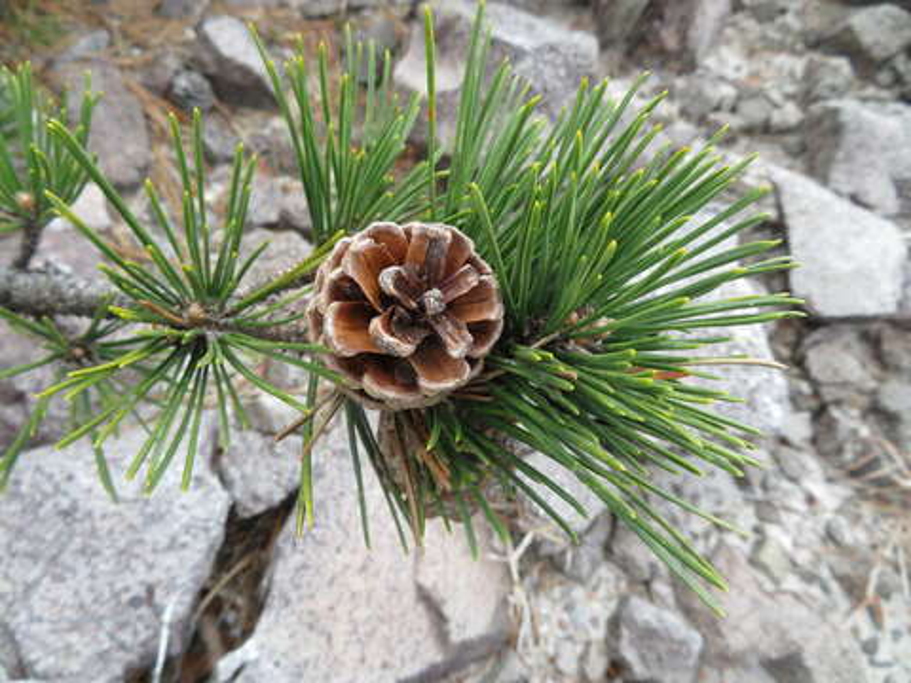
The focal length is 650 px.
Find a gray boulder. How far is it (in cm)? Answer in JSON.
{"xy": [839, 251], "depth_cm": 30.0}
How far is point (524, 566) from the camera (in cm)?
26.4
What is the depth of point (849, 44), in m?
0.332
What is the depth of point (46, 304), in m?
0.173
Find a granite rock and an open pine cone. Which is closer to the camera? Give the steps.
Granite rock: at (232, 61), depth ≈ 33.8 cm
Open pine cone: at (407, 312), depth ≈ 12.8 cm
Compare the depths: 12.8 < 33.8
Answer: open pine cone
